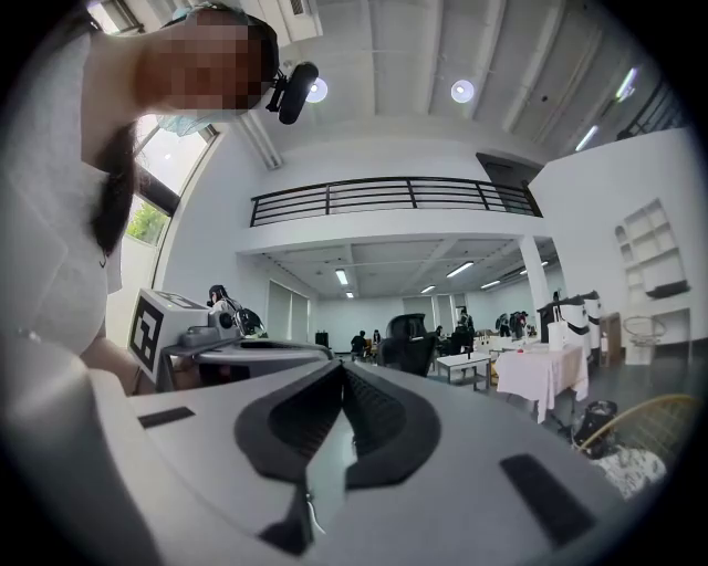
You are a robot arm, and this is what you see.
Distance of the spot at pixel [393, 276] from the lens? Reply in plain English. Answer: Roughly 4.66m.
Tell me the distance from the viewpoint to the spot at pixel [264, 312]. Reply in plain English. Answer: It's roughly 3.62m from the lens.
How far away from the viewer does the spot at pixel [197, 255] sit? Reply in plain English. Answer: Its depth is about 1.92m.
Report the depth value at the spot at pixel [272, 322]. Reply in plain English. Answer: The spot at pixel [272, 322] sits about 4.03m away.
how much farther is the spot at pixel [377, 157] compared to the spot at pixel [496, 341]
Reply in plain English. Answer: I'd say 0.72m.
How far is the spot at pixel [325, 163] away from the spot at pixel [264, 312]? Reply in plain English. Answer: Around 3.62m.
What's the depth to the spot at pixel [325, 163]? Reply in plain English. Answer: Close to 3.14m.
